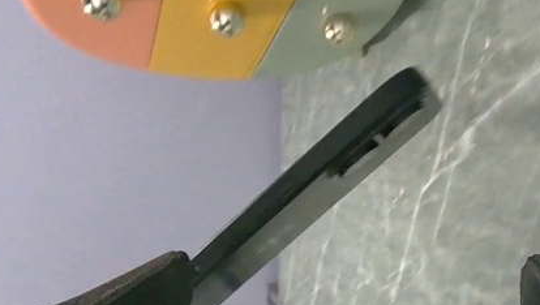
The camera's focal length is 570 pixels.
viewer distance to the point at <380, 254>: 469 mm
greater camera distance (the point at <337, 207>, the point at <483, 227>): The point at <337, 207>
dist the point at <380, 254> to the point at <170, 172>: 332 mm
distant one of the point at <479, 243>, the point at <196, 133>: The point at <196, 133>
the point at <170, 172> depth value: 719 mm
distance camera to the point at <211, 119>: 723 mm
